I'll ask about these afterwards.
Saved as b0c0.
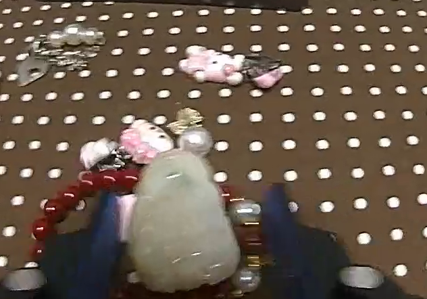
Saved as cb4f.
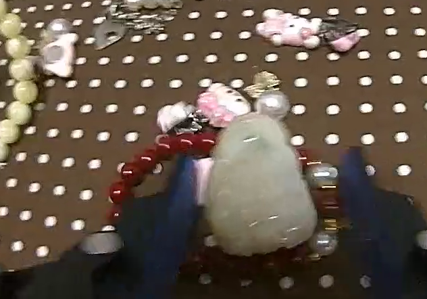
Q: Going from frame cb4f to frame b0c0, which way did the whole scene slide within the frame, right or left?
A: Left.
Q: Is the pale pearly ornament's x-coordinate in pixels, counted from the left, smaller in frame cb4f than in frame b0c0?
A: No.
